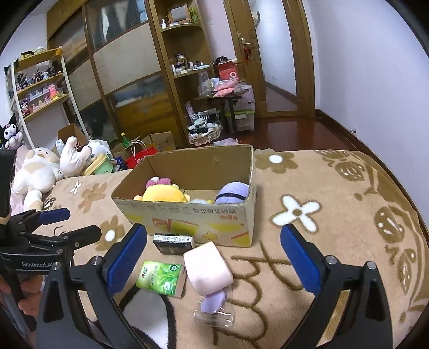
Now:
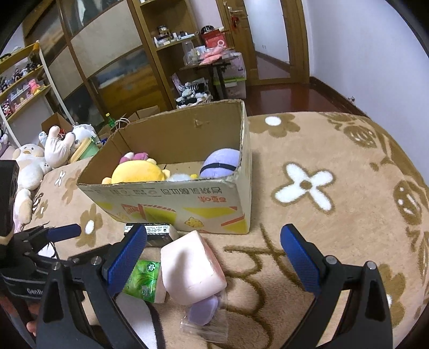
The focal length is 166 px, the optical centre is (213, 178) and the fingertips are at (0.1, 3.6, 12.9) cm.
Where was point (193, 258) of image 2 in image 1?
[210, 260]
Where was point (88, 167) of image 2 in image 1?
[121, 185]
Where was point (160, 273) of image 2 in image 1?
[182, 272]
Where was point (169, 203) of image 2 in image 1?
[195, 219]
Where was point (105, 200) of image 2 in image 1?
[136, 214]
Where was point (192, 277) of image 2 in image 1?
[209, 274]
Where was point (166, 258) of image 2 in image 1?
[189, 260]
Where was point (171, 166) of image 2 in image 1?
[190, 192]
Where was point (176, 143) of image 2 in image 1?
[197, 174]
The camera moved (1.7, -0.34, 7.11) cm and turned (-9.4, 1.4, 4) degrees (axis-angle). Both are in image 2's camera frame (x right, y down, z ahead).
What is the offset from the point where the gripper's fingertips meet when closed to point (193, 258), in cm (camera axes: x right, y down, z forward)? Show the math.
Match in image 1: (210, 260)
Lens distortion: small
Without the rotation = (210, 260) rotated by (9.4, -1.4, -4) degrees = (211, 229)
Disparity in y = 229 − 258 = -29 px
Pixels from centre = 229 − 178 = 51 px
Depth = (focal length × move down − pixels from centre × move ahead) / disparity = (166 × (-0.34) − 51 × 7.11) / (-29) = (-56.44 − 362.61) / (-29) = -419.05 / (-29) = 14.5 cm
Right of the camera ≈ -1.9 cm
Down from the camera ≈ 7.7 cm
From the fingertips = (right, down, depth) − fingertips = (-1.9, 7.7, 14.5) − (0.1, 3.6, 12.9) = (-2.0, 4.1, 1.6) cm
Is that point where the fingertips would close? no
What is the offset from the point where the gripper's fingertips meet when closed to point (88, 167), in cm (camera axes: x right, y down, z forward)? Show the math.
Match in image 1: (121, 185)
Lens distortion: too large to triangulate
Depth by eye ≈ 21.4 cm
Right of the camera ≈ -20.4 cm
Down from the camera ≈ -1.7 cm
From the fingertips = (right, down, depth) − fingertips = (-20.4, -1.7, 21.4) − (0.1, 3.6, 12.9) = (-20.5, -5.3, 8.5) cm
Is that point where the fingertips would close? no
